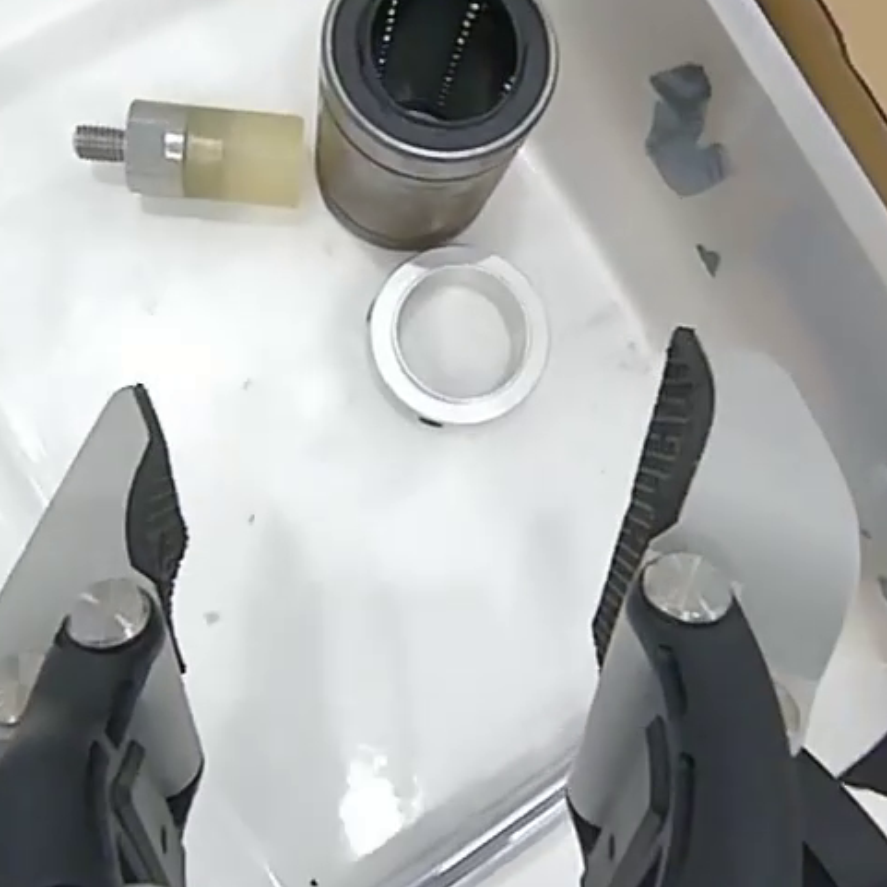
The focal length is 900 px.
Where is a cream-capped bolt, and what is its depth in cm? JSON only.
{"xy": [209, 155], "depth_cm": 23.7}
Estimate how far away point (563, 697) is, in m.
0.250
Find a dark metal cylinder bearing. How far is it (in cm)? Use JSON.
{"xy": [437, 96], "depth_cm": 21.5}
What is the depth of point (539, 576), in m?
0.253
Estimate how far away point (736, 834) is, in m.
0.068
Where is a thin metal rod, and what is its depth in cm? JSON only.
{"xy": [449, 858], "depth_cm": 24.0}
